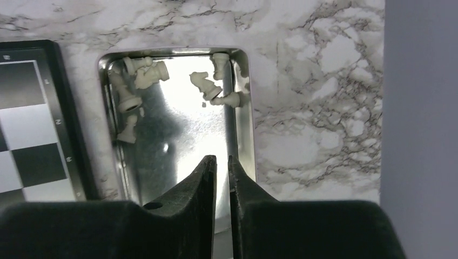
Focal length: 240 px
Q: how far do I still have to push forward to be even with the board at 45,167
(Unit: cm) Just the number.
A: 1.7
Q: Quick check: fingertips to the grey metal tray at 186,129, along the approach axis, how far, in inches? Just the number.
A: 2.7
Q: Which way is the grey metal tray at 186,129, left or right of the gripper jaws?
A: left
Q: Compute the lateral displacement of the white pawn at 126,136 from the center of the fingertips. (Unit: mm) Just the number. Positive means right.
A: -86
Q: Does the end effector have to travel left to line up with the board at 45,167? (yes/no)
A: Yes
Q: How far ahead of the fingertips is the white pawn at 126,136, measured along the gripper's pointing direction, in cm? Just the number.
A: 4.7
